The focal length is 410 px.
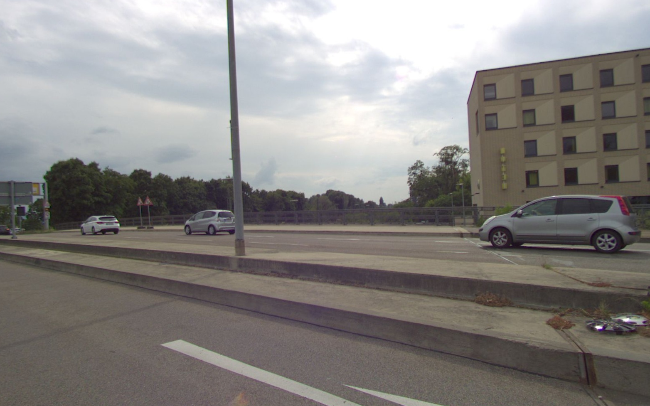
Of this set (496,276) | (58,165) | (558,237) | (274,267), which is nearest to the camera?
(496,276)

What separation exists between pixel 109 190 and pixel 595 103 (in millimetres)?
73071

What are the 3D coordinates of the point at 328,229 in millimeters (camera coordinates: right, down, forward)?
(205, 1593, 25934)

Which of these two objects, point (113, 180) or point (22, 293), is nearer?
point (22, 293)

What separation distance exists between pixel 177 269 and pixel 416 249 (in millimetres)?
7181

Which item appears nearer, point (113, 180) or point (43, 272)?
point (43, 272)

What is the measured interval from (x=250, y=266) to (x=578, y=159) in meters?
38.3

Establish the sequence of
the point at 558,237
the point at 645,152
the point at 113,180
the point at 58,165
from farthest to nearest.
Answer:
the point at 113,180 → the point at 58,165 → the point at 645,152 → the point at 558,237

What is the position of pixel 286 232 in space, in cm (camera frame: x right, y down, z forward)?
(-238, 179, 2540)

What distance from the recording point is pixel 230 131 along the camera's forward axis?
9.15 metres

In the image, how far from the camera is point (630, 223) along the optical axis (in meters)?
10.6

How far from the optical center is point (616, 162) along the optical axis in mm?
37229

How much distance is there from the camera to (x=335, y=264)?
7.34 metres

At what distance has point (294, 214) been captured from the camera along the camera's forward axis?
3121cm

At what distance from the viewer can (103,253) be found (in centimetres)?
1310

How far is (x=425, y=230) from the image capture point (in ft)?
69.3

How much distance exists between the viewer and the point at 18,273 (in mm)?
11685

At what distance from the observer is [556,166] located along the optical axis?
38356 mm

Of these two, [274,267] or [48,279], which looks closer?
[274,267]

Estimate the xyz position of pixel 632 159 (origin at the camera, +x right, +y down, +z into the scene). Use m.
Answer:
(26.45, -3.62, 36.92)

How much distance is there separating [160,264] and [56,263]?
402 centimetres

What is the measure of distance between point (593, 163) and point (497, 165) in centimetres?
777

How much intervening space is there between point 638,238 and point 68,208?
75342 millimetres
